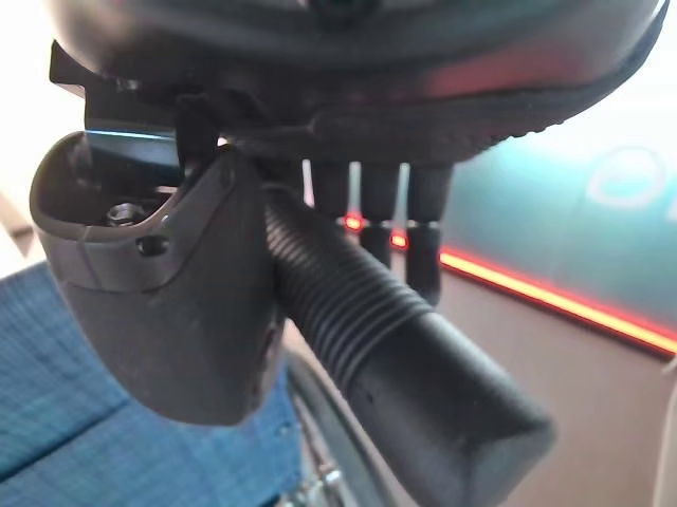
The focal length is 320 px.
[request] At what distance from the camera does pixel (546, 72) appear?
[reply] 53 mm or so.
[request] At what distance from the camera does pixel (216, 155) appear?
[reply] 62 mm or so.
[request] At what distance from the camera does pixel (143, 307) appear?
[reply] 61 mm or so.
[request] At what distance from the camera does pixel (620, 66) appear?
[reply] 52 mm or so.
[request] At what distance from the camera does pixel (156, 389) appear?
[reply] 72 mm or so.
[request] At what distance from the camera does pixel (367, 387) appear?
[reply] 65 mm or so.
